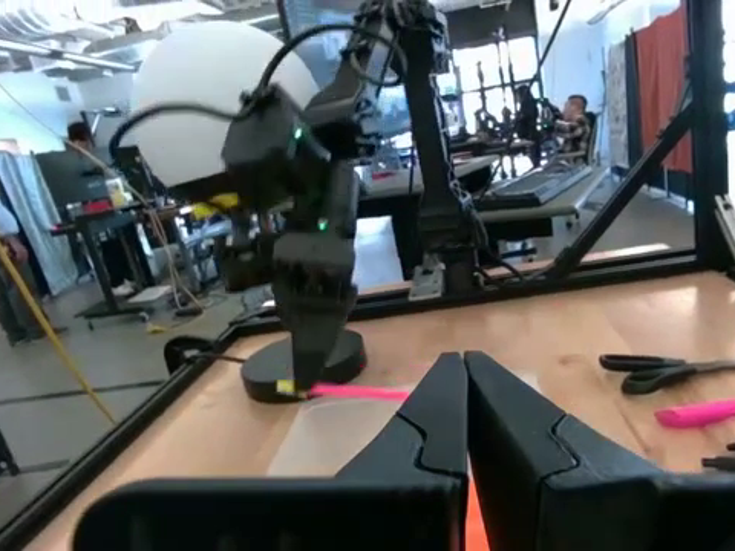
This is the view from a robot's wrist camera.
**how far behind point (219, 120), depth-wise, is point (699, 58)? Report lengths in cm. Number only.**
12.1

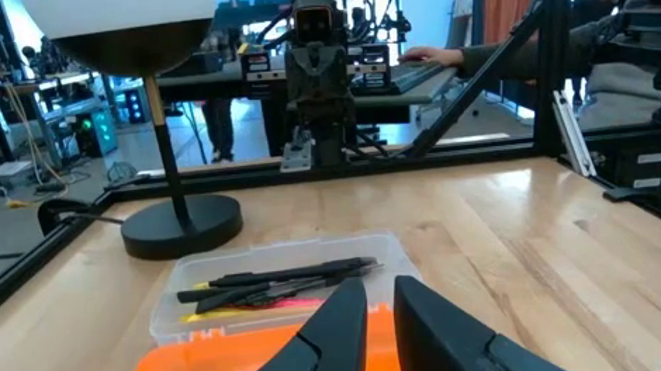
**how far behind point (99, 359), depth-wise, is point (111, 257)? Report lengths in cm. Number only.**
18.7

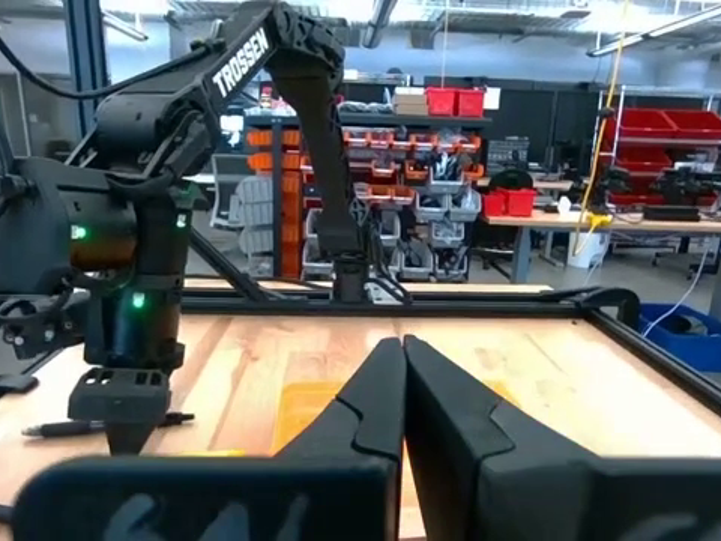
**how far behind point (697, 367), depth-wise, is point (585, 152)? Report lengths in cm. Number only.**
137.3

